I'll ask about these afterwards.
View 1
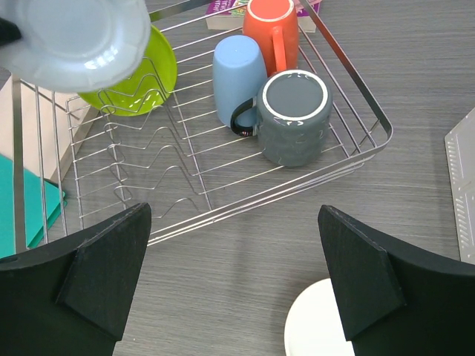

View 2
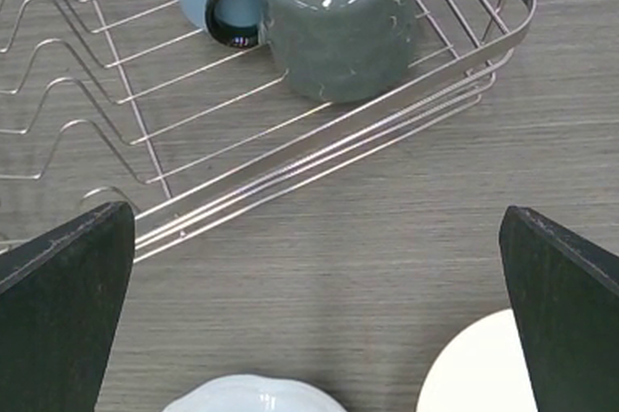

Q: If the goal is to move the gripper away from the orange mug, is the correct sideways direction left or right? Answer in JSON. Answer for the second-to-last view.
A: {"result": "left"}
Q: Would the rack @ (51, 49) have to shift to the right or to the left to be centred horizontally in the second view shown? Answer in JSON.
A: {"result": "right"}
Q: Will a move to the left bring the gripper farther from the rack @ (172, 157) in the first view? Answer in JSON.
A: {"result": false}
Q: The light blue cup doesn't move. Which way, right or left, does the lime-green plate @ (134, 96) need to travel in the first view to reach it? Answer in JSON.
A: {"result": "right"}
